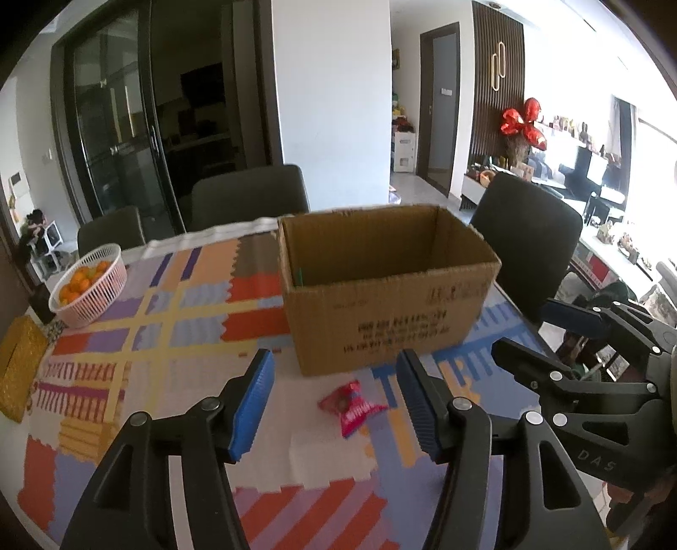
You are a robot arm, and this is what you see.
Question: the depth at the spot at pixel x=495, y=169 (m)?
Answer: 1.883 m from the camera.

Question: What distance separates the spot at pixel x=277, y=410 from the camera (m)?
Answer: Approximately 0.282 m.

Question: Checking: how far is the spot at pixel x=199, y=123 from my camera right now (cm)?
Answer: The depth is 253.9 cm.

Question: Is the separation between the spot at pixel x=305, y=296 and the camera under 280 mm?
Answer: Yes.

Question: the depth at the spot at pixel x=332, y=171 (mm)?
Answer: 1336 mm or so.

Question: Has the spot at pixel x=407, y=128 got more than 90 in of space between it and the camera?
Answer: Yes.

